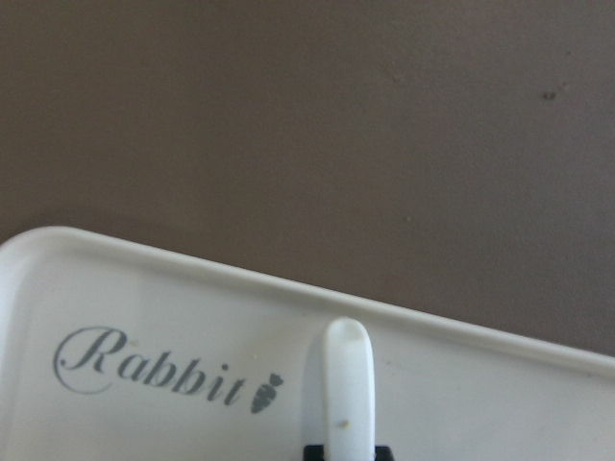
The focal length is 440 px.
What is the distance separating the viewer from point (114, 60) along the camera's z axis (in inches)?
6.56

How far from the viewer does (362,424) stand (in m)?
0.15

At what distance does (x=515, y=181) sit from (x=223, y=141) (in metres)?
0.11

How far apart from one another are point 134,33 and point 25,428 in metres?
0.15

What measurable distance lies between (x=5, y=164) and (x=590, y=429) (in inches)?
9.62

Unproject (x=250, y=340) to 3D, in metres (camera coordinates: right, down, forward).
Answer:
(-0.021, 0.041, 0.165)

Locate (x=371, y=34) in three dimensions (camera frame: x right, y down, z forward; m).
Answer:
(0.023, -0.072, 0.163)

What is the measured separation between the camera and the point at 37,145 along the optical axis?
0.555 ft

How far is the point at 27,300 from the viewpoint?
0.538 ft

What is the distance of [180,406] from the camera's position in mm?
164

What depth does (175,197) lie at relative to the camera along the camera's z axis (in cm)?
16.7

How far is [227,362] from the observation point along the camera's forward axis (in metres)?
0.16

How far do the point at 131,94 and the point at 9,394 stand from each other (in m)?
0.12

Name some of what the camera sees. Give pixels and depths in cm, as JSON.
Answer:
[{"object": "handle", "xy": [346, 384], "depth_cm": 15.2}]

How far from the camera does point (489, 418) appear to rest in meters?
0.17
